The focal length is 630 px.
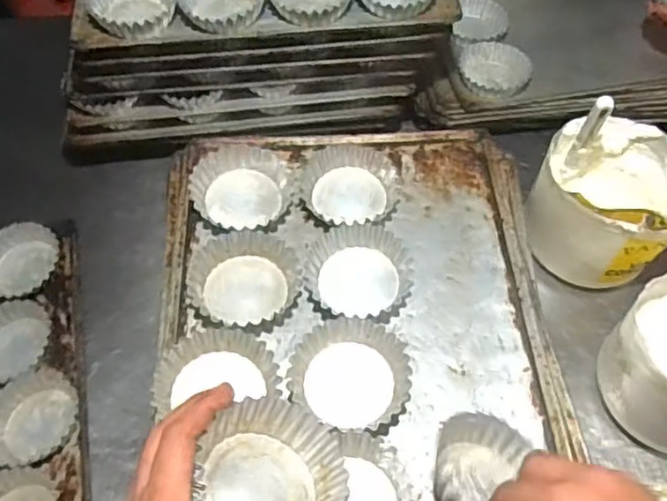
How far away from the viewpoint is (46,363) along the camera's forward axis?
0.72m

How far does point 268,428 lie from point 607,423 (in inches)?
17.59

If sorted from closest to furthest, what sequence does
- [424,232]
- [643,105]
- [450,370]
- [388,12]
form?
[450,370]
[424,232]
[388,12]
[643,105]

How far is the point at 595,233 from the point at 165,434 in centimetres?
52.1

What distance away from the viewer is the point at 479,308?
58.2 centimetres

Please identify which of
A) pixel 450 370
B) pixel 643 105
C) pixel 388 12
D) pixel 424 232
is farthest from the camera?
pixel 643 105

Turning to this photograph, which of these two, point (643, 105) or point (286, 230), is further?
point (643, 105)

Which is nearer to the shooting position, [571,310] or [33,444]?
[33,444]

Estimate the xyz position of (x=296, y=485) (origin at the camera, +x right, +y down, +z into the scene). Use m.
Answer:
(-0.024, 0.155, 0.416)

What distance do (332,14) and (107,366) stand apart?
1.572 ft

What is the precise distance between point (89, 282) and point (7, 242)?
0.12 m

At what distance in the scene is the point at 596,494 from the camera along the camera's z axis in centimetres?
36.8

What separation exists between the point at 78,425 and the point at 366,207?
0.38 meters

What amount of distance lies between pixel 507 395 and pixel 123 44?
0.56m

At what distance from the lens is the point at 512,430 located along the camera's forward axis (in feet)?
1.64

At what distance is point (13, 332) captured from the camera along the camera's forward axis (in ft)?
2.50

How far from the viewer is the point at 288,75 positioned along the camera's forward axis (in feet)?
2.65

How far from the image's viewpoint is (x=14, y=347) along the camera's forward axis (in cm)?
76.1

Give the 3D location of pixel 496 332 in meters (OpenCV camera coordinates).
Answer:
(0.150, 0.075, 0.567)

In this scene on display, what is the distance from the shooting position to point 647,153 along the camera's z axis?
75.2 centimetres

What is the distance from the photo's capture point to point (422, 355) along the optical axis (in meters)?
0.56

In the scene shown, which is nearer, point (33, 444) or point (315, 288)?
point (315, 288)

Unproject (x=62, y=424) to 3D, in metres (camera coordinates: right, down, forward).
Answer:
(-0.292, 0.188, 0.698)
